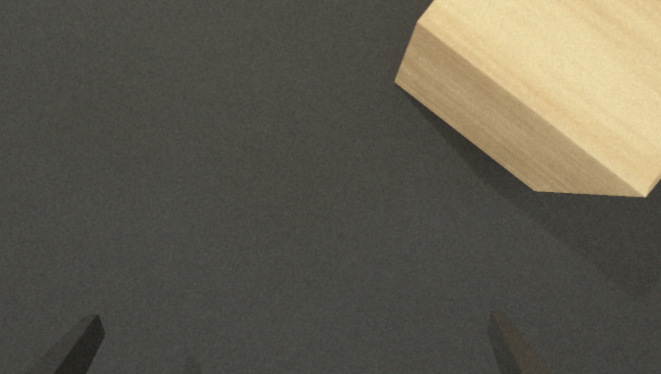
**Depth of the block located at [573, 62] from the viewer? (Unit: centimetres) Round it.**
It's roughly 8 centimetres from the lens.

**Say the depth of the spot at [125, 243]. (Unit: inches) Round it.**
About 6 inches.

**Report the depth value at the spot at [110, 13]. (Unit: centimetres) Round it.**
It's about 14 centimetres away.

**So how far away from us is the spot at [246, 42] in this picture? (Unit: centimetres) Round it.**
Estimated at 14 centimetres.

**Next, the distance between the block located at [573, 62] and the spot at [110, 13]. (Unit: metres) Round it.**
approx 0.13 metres

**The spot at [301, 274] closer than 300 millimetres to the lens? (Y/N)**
Y

